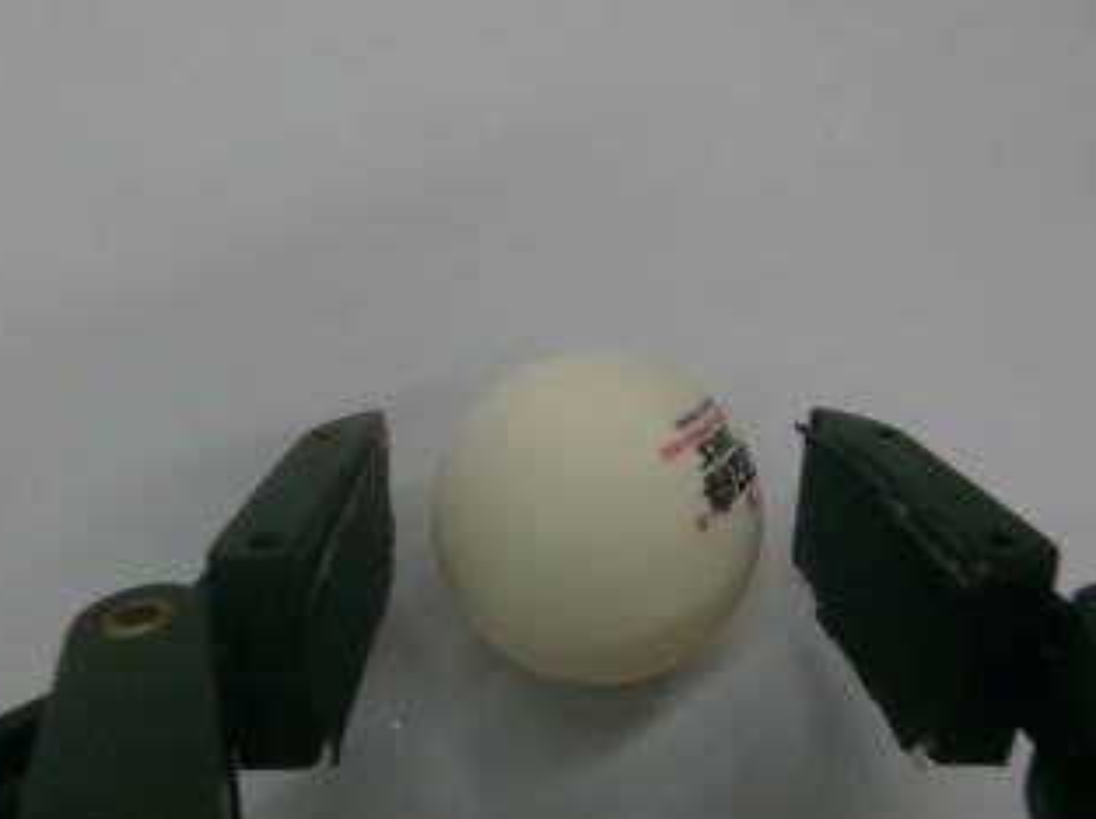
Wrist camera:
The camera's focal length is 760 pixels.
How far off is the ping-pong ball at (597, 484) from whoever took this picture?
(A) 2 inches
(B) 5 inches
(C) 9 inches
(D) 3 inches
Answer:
(D) 3 inches
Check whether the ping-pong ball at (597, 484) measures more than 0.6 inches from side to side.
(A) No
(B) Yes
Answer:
(B) Yes
